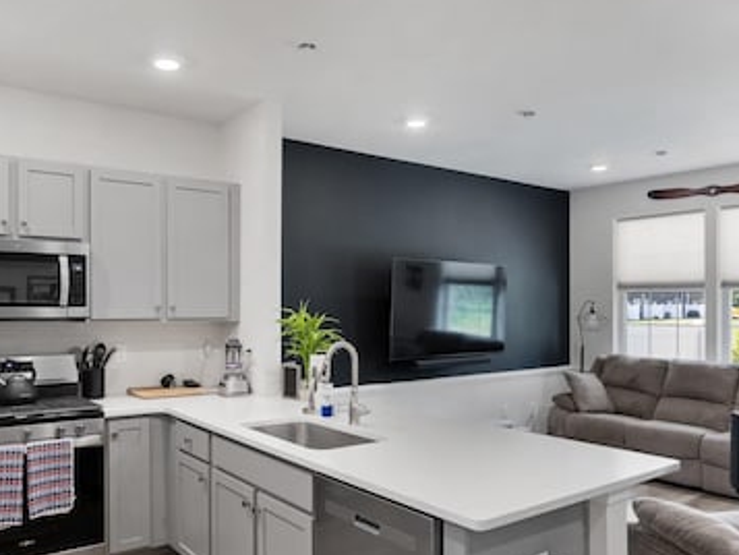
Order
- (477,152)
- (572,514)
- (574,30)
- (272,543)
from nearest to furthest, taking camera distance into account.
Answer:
(572,514), (272,543), (574,30), (477,152)

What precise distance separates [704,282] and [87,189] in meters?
5.52

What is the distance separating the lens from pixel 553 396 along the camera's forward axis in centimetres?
678

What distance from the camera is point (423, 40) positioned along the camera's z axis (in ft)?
10.8

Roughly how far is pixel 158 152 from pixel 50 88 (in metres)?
0.75

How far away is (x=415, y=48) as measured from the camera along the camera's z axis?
11.2ft

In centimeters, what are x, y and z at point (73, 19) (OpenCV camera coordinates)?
(-134, -116, 292)

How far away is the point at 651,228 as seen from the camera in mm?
6858

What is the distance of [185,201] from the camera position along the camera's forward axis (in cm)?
408

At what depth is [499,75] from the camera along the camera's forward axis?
3832mm

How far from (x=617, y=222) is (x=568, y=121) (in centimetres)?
271

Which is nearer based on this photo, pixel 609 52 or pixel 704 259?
pixel 609 52

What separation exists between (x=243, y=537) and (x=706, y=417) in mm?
4556

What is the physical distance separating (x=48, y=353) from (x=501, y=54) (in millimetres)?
3053

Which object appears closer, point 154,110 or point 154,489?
point 154,489

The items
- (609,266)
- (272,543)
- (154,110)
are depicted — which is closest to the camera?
(272,543)

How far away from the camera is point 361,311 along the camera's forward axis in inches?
216

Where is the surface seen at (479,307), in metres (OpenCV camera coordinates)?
(1.02, 0.29, 6.22)

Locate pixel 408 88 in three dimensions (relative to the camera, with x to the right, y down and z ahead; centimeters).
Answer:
(22, -112, 398)

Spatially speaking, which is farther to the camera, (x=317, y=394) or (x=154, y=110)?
(x=154, y=110)

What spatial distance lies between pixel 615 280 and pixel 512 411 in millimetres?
1770

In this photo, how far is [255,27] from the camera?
309 centimetres

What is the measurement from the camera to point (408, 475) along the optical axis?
2150 mm
